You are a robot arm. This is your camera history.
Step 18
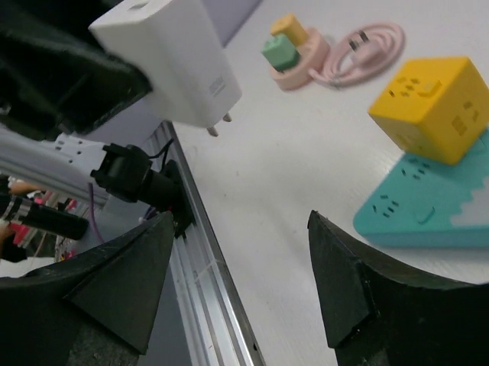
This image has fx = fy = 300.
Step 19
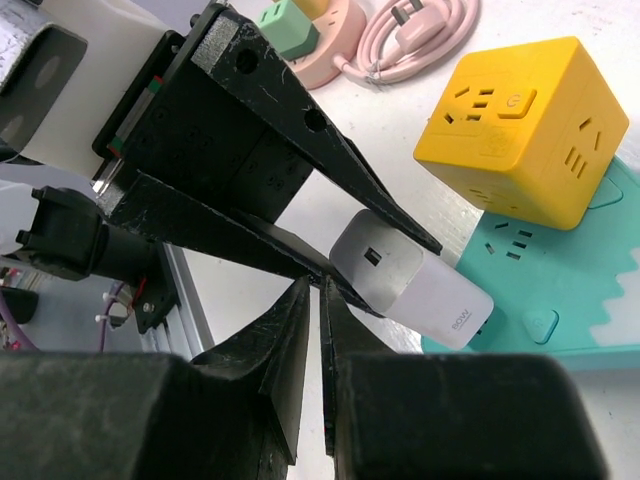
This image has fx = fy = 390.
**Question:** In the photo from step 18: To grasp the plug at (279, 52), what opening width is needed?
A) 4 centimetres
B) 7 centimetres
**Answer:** A

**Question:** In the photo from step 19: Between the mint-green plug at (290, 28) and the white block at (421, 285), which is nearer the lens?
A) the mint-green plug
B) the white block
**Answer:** B

